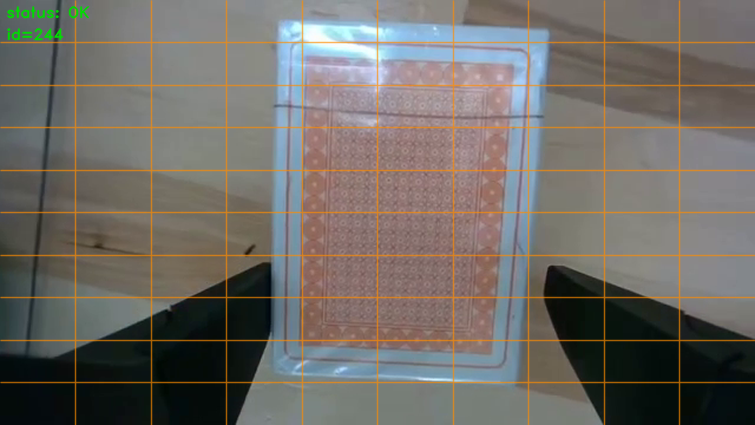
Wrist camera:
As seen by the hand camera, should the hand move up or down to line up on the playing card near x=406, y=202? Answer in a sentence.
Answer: Aiming the end effector at the playing card near x=406, y=202 requires, in the camera image, a move up.
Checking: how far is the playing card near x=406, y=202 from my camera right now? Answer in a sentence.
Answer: The depth of the playing card near x=406, y=202 is 9.7 cm.
